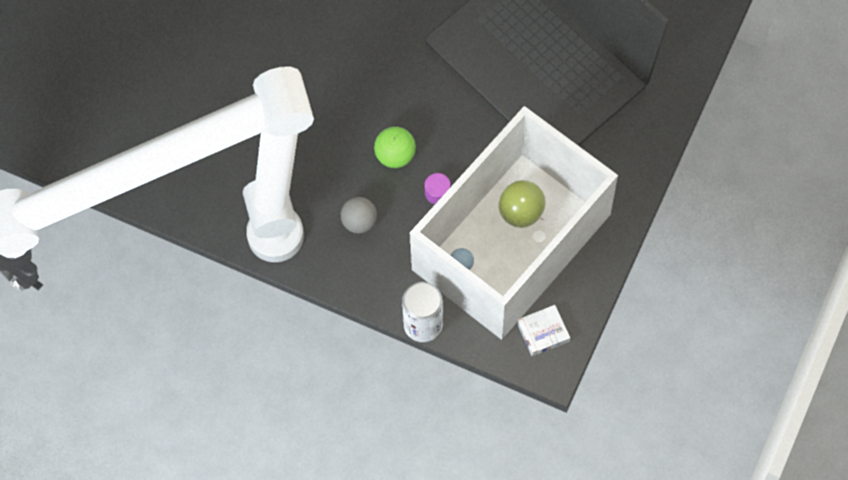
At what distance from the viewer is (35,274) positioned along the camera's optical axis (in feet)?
11.04

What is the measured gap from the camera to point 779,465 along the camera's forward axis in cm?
326.7

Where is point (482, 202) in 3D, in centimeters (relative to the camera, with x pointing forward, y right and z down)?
(359.5, 10.2, -6.6)

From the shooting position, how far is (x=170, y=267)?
4.38 metres

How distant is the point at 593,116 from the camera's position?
3.64 meters

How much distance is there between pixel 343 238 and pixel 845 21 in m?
1.55

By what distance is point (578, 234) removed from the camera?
347.2 cm

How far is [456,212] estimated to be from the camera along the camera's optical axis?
351.1cm

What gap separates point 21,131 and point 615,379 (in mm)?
1362

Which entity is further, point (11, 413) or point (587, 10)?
point (11, 413)

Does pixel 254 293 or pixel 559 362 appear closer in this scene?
pixel 559 362

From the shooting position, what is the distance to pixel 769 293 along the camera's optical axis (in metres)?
4.34

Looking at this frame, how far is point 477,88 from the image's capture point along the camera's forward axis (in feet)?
12.04

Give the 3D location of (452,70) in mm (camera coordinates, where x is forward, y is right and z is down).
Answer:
(3696, 51, -305)

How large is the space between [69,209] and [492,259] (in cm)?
76.1

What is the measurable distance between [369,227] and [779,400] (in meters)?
1.15

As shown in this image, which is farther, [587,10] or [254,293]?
[254,293]
